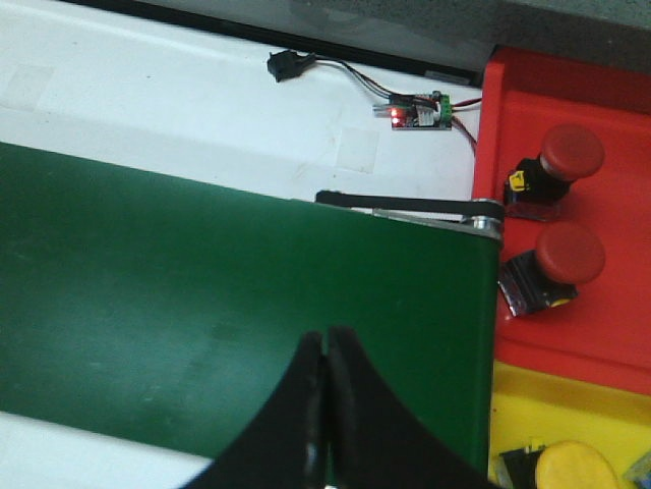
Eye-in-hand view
**Question:** What would the small circuit board at (421, 111) measure tip to tip? Measure in cm. No need to be exact. Return JSON.
**Answer:** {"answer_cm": 6}

**Question:** Ignore everything else; how wide is the small circuit board at (421, 111)? Measure in cm. No need to be exact. Return JSON.
**Answer:** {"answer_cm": 3}

**Question:** Judging by the image, how wide do you think the red button at (571, 254) is? Measure in cm. No need to be exact. Return JSON.
**Answer:** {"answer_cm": 4}

**Question:** Identify the one closer to the camera: the small circuit board at (421, 111) or the red tray at (593, 338). Return JSON.
**Answer:** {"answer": "red tray"}

